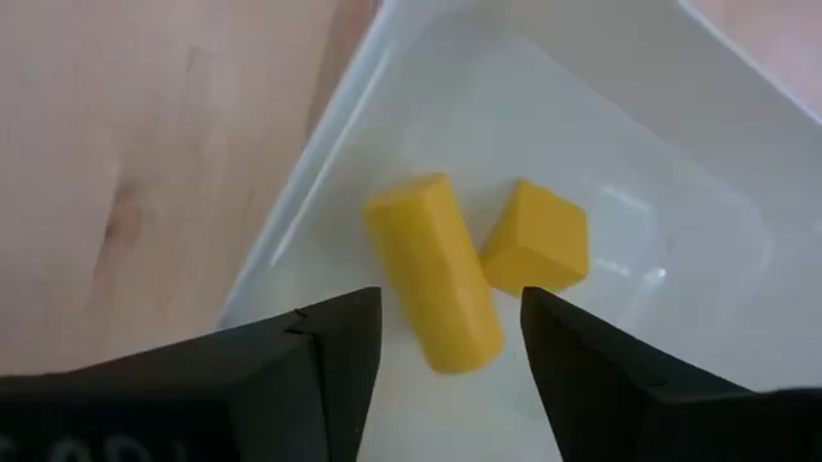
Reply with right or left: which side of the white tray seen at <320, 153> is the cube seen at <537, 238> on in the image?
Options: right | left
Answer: right
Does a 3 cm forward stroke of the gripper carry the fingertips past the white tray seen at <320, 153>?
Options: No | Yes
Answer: No
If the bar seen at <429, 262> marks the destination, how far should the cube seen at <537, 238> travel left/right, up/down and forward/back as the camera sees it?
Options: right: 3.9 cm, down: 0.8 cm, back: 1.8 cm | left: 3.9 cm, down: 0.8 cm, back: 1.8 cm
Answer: left: 3.9 cm, down: 0.8 cm, back: 1.8 cm
